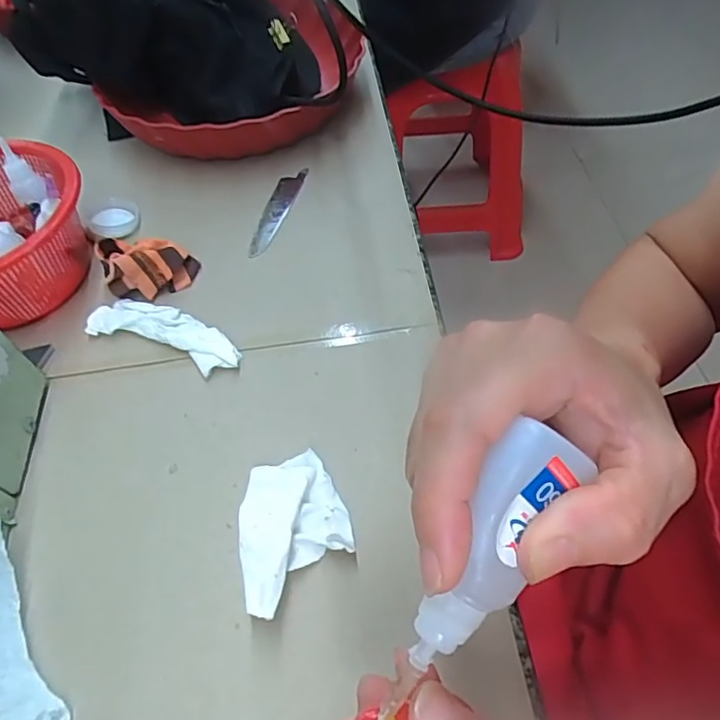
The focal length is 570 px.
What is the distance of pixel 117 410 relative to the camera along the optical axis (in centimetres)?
37.1

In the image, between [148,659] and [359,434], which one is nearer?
[148,659]

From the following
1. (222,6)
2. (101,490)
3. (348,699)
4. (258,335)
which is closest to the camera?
(348,699)

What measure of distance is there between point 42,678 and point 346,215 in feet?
1.17

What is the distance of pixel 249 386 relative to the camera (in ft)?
1.22

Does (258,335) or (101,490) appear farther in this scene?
(258,335)

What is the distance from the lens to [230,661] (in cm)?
27.9

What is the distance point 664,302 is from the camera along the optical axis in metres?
0.30

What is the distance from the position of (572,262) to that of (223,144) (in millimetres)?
1145

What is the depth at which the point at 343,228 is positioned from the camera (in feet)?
1.49

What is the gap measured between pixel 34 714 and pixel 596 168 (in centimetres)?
134.4

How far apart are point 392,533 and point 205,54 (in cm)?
43.2

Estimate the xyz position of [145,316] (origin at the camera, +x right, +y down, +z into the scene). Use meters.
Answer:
(-0.149, -0.030, 0.399)

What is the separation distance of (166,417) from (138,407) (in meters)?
0.02

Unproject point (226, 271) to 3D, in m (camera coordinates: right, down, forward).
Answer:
(-0.101, -0.067, 0.435)

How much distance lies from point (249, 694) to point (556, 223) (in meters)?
1.28

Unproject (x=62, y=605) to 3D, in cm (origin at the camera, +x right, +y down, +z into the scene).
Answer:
(-15.4, 12.7, 29.7)

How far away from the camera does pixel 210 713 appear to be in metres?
0.27

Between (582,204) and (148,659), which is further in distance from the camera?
(582,204)

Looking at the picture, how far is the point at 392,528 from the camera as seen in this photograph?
12.13 inches

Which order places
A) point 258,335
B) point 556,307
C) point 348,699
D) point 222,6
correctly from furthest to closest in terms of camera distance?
point 556,307 → point 222,6 → point 258,335 → point 348,699

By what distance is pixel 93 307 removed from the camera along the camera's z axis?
1.389 ft

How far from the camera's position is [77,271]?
0.42 meters
